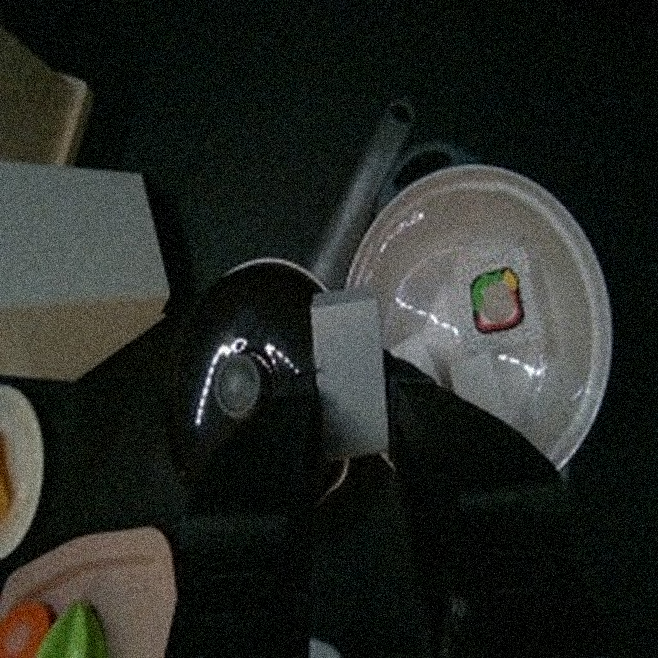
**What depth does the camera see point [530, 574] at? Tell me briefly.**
From the viewpoint of this photo, point [530, 574] is 7cm away.

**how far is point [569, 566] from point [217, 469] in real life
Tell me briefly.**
Straight-line distance, point [217, 469] to point [569, 566]: 7cm.

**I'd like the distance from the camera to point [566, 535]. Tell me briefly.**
Point [566, 535] has a depth from the camera of 7cm.

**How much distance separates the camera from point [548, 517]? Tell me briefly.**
Judging by eye, point [548, 517] is 7cm from the camera.

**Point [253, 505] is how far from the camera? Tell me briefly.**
In camera coordinates, point [253, 505] has a depth of 7cm.

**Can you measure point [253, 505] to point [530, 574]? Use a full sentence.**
A straight line from point [253, 505] to point [530, 574] would be 5cm long.

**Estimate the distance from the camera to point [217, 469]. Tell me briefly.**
In this image, the depth of point [217, 469] is roughly 8cm.

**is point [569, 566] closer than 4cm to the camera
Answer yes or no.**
No

